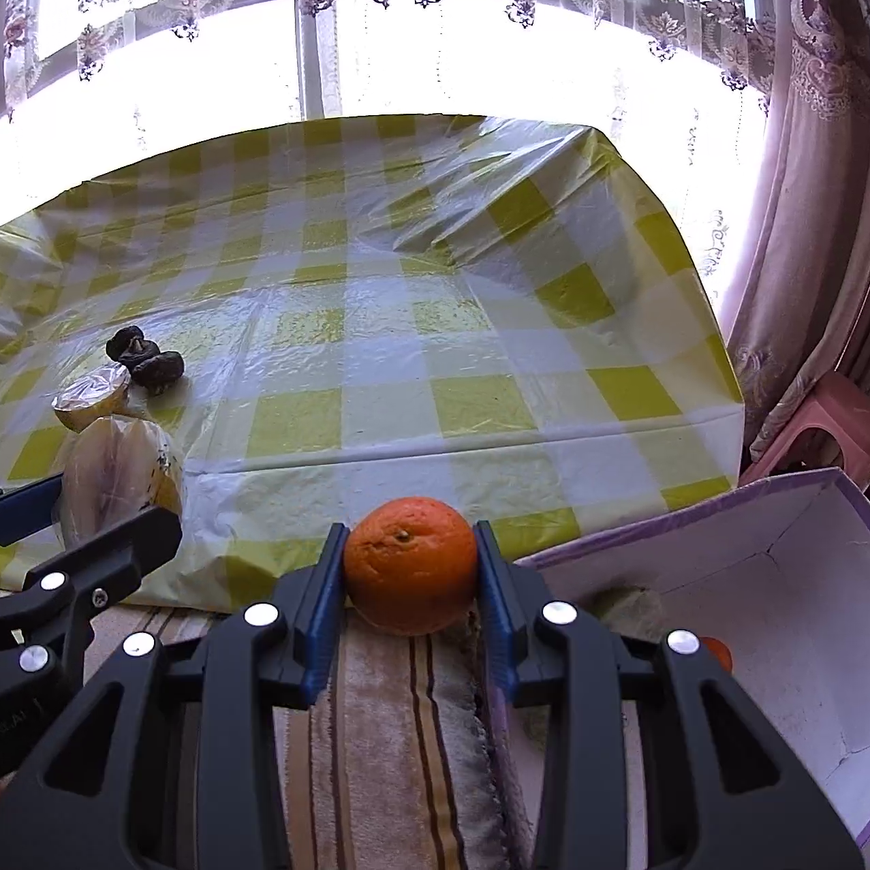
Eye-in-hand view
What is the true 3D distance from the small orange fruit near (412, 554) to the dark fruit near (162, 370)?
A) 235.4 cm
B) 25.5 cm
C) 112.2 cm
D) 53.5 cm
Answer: B) 25.5 cm
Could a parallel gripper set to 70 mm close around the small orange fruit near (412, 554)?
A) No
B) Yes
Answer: B) Yes
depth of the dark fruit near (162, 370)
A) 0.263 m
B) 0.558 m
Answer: A) 0.263 m
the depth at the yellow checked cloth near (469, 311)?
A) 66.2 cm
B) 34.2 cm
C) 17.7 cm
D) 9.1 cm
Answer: B) 34.2 cm
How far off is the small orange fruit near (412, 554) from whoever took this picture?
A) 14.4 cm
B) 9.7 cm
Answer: B) 9.7 cm
